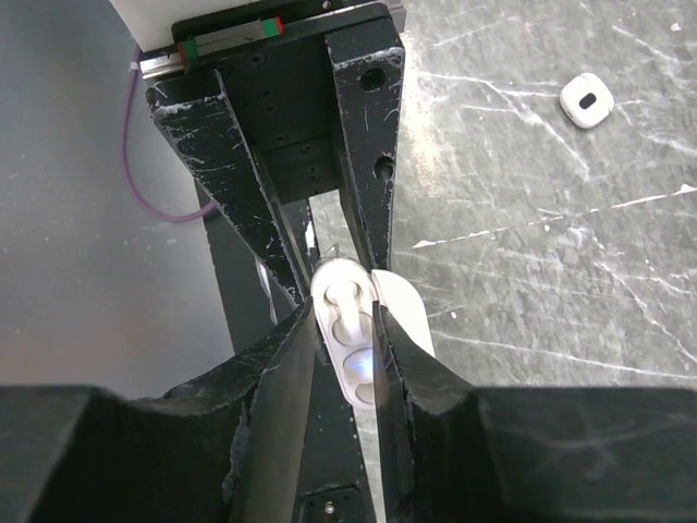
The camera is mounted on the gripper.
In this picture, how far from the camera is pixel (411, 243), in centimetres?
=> 48.1
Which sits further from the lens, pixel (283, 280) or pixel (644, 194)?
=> pixel (644, 194)
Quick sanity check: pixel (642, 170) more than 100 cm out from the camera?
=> No
